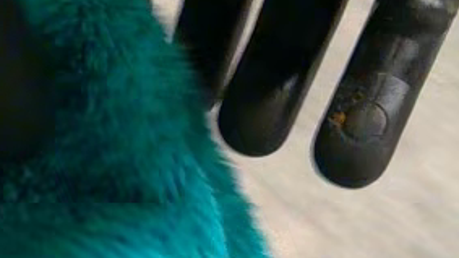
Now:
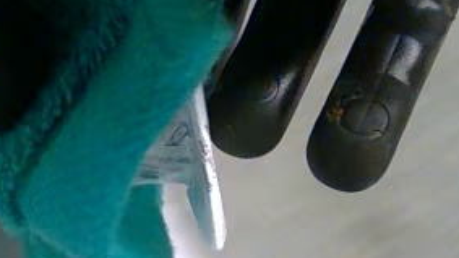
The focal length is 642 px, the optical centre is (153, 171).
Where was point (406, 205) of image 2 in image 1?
out of view
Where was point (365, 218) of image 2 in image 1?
out of view
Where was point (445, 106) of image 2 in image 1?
out of view
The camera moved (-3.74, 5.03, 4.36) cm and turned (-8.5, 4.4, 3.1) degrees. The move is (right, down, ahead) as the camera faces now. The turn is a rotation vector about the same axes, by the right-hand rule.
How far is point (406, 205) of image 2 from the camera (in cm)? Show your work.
In image 1: out of view, so can't triangulate
Depth ≈ 54.6 cm
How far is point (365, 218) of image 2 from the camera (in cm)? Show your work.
In image 1: out of view, so can't triangulate
Depth ≈ 55.7 cm
